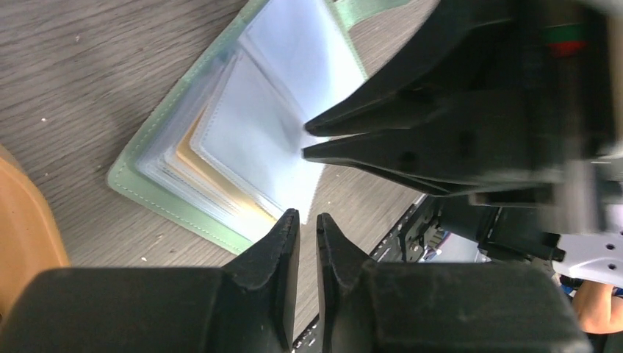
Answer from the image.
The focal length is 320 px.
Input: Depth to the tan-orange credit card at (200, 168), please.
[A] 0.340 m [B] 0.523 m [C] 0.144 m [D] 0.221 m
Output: [C]
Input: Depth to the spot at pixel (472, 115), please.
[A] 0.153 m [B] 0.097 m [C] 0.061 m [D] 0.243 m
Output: [B]
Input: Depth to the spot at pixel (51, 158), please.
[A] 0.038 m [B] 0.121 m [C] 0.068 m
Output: [B]
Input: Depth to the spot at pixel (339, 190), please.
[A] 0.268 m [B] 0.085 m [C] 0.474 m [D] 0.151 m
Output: [A]
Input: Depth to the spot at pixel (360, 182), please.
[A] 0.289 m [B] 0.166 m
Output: [A]
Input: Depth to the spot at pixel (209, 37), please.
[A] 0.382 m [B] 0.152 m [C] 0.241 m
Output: [B]
